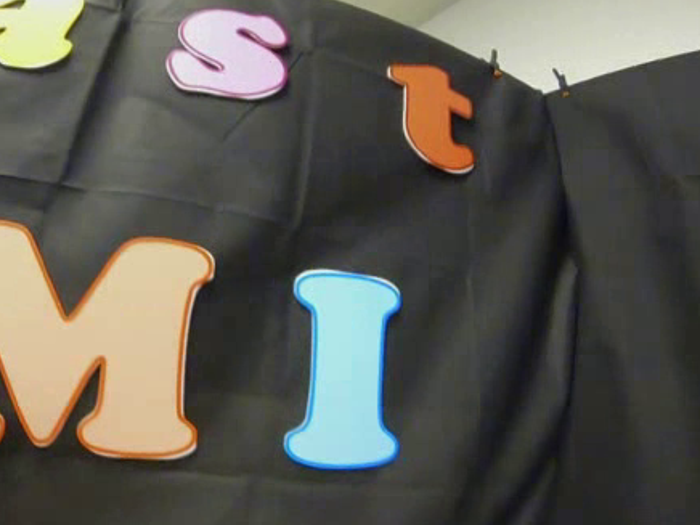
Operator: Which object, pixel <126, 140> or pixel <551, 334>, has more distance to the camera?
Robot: pixel <551, 334>
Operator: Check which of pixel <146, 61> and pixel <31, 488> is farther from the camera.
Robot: pixel <146, 61>
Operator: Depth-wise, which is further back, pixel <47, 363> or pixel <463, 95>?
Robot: pixel <463, 95>
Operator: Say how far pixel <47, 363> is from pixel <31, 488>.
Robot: around 18.9 centimetres
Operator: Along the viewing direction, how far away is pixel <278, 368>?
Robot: around 68.9 centimetres
